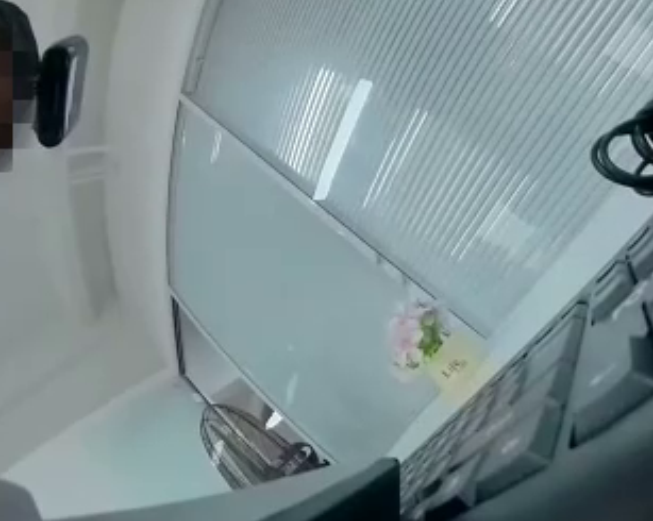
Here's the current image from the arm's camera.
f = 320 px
[INFO] the surface at <460, 166> compared to the surface at <332, 162>, nearer: the surface at <460, 166>
[INFO] camera range to the surface at <528, 173>: 22.9 inches
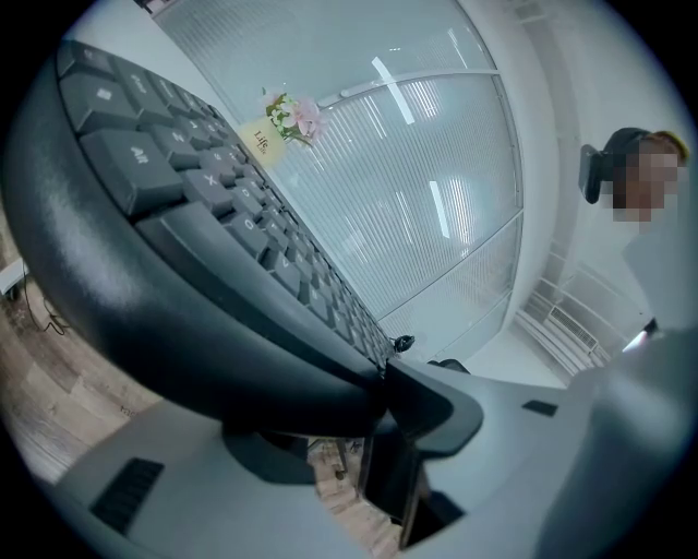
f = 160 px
[INFO] the surface at <416, 268> compared to the surface at <438, 203>, nearer: the surface at <438, 203>
[INFO] camera range to the surface at <498, 343>: 87.3 inches
